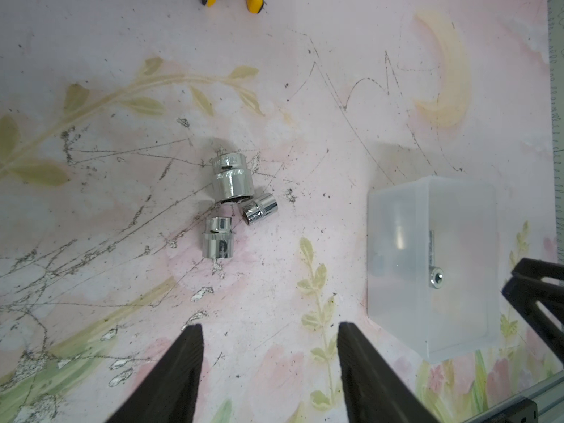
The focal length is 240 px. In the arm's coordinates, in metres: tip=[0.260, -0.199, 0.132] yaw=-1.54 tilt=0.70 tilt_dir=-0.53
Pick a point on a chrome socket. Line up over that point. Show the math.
Chrome socket: at (232, 181)
Going straight down, the gripper lands at: (212, 280)
Error right in the image ≈ 0.006 m
Error up in the image ≈ 0.073 m
Image right, in the arm's axes = (cos(yaw), sin(yaw)) = (cos(-1.54), sin(-1.54)) = (0.031, -1.000)
Image up, in the arm's axes = (-sin(yaw), cos(yaw)) = (1.000, 0.031)
Move = error right * image right + error up * image up = 0.006 * (0.031, -1.000) + 0.073 * (1.000, 0.031) = (0.073, -0.004) m
New position = tip + move = (0.260, -0.199) + (0.073, -0.004) = (0.333, -0.203) m
Distance to move = sqrt(0.073^2 + (-0.004)^2) = 0.073 m
Lined up before the move (within 0.02 m)? 0.073 >= 0.02, so no
